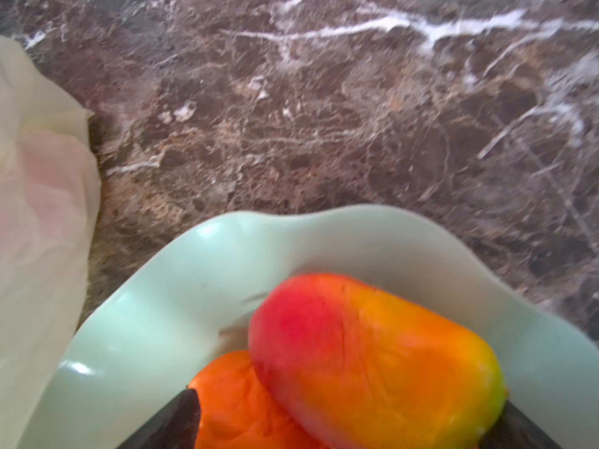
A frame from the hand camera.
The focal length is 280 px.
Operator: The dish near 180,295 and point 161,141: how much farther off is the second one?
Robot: 82 mm
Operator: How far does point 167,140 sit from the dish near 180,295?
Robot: 122 mm
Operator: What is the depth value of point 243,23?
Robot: 216 mm
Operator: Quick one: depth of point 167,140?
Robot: 214 mm
